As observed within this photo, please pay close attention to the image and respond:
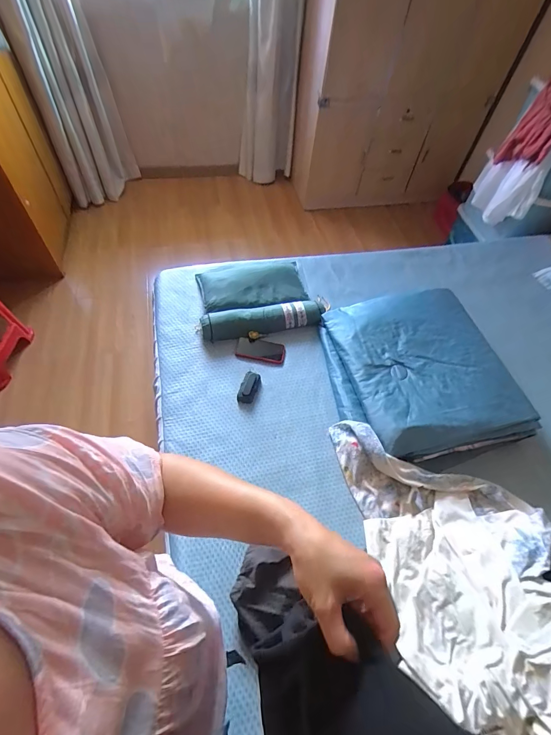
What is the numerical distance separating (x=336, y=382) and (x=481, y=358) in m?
0.46

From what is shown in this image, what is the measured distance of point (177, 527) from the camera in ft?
1.25

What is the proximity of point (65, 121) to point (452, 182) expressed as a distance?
245.5 centimetres

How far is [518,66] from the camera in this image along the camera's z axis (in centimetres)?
185.2

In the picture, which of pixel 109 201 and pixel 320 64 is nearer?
pixel 320 64

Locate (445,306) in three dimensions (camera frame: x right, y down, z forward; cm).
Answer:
(59.7, -21.3, 121.6)

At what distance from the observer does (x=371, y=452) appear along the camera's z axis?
0.96m

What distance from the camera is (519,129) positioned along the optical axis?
4.795ft

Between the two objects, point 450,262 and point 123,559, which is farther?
point 450,262

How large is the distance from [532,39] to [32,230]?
104.65 inches

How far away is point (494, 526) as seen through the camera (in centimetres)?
90.3

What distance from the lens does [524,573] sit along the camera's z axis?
80.0 cm

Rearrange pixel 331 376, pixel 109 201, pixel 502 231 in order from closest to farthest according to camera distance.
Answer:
pixel 331 376, pixel 502 231, pixel 109 201

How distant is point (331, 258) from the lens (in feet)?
4.59

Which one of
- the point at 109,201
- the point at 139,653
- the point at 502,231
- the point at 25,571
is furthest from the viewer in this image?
the point at 109,201

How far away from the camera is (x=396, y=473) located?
958mm

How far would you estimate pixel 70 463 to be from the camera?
25.6 centimetres

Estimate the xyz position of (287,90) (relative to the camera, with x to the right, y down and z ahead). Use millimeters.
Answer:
(72, -1623, 2025)

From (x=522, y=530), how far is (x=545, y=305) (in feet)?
3.36

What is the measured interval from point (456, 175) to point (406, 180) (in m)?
0.35

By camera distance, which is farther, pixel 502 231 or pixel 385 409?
pixel 502 231

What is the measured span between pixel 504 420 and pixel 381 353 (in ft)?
1.26

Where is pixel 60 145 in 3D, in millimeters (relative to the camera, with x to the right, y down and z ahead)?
(-1286, -1326, 2065)
